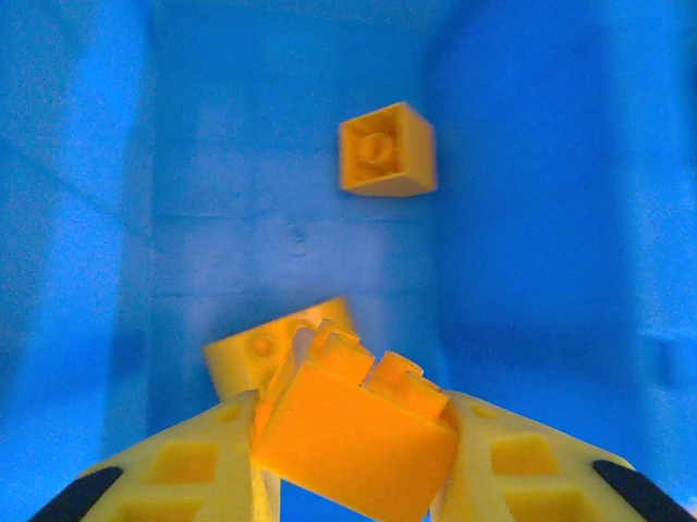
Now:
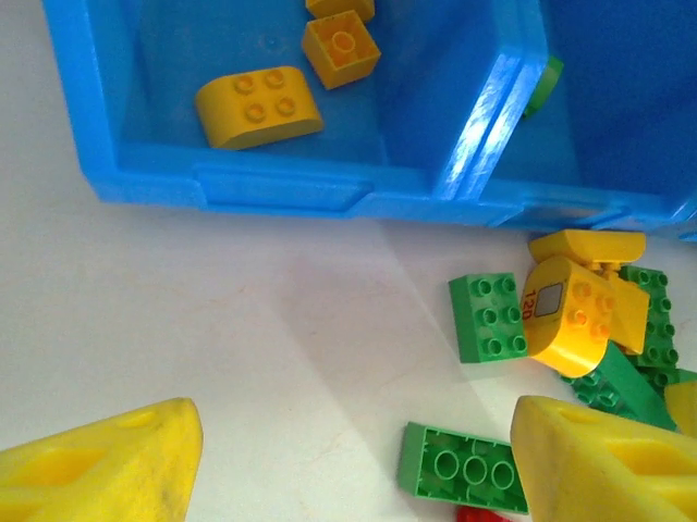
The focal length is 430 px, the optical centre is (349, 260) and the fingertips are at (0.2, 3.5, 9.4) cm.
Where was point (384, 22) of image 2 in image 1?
[447, 185]
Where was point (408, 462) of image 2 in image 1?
out of view
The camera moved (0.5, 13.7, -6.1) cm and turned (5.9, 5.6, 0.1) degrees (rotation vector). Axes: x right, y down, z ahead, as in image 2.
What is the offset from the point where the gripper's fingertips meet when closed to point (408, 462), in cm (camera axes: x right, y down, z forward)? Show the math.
Same point in image 1: out of view, so can't triangulate
Depth by eye ~ 20.7 cm
Right of the camera = (x - centre x) * depth / focal length = (408 - 349) * 20.7 / 430 = 2.8 cm
Down from the camera = (y - centre y) * depth / focal length = (462 - 260) * 20.7 / 430 = 9.7 cm
Offset = (right, down, depth) - fingertips = (2.8, 9.7, 20.7) - (0.2, 3.5, 9.4) = (2.6, 6.2, 11.3) cm
Between the fingers? no
